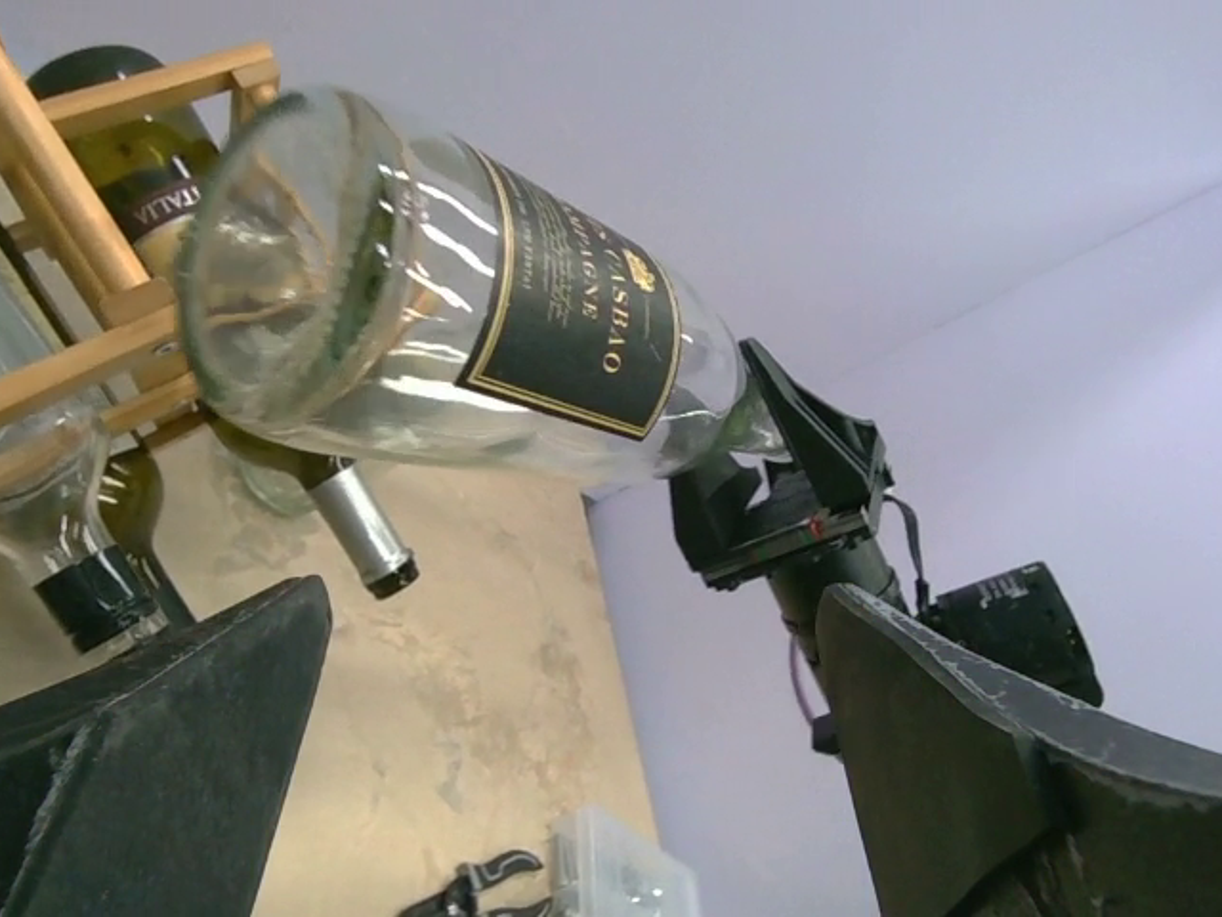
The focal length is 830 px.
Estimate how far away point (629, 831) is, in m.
0.765
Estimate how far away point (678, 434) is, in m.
0.282
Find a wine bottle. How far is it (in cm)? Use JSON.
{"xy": [430, 323], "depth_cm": 18.7}
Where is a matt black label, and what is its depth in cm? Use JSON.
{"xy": [575, 352], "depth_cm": 21.9}
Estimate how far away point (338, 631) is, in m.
0.610
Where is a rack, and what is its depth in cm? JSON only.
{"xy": [14, 132], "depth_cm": 24.5}
